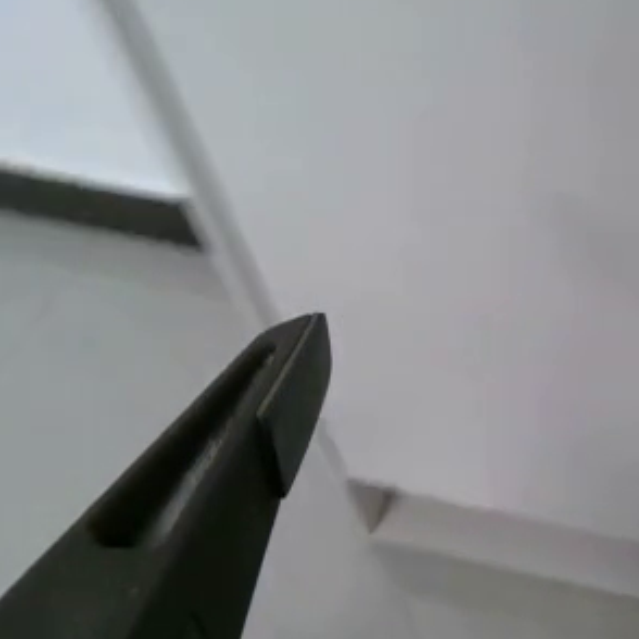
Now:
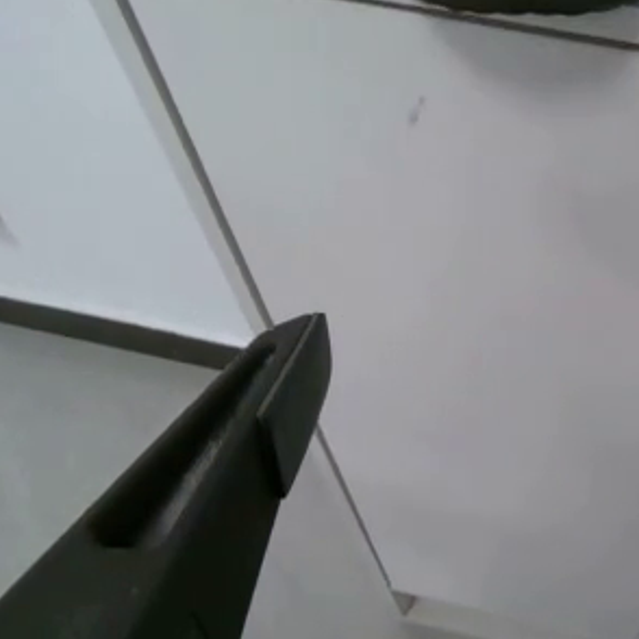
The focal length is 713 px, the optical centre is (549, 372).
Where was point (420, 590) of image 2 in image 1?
[400, 482]
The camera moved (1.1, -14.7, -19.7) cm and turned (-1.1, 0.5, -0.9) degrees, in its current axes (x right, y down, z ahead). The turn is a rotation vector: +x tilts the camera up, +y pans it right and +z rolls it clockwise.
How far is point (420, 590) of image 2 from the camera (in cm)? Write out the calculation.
Same point in image 1: (400, 482)
Lens distortion: small
Corrected for the turn = (400, 482) rotated by (1.1, -0.5, 0.9) degrees = (392, 466)
Disparity in y = 466 - 590 = -124 px
Pixels from centre = 466 - 372 = 94 px
Depth = (focal length * move down - pixels from centre * move ahead) / disparity = (713 * (-14.7) - 94 * (-19.7)) / (-124) = (-10481.1 - (-1851.8)) / (-124) = -8629.3 / (-124) = 69.6 cm
